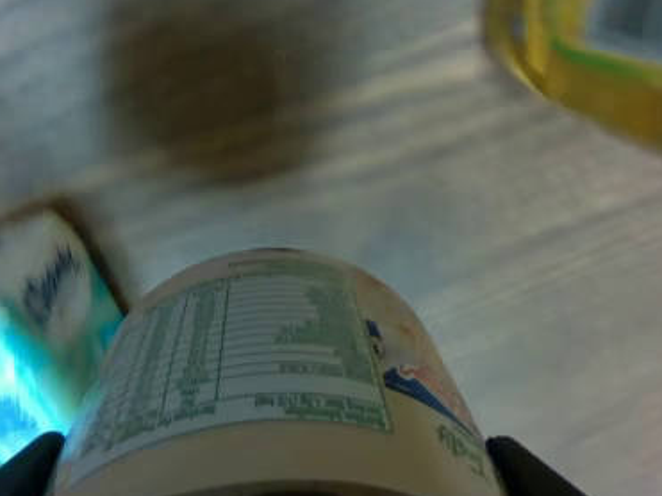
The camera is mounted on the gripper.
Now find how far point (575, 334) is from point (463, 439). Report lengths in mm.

155 millimetres.

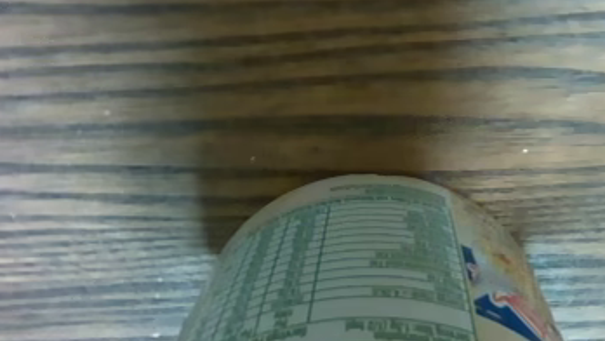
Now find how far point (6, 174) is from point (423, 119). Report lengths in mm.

80 millimetres.

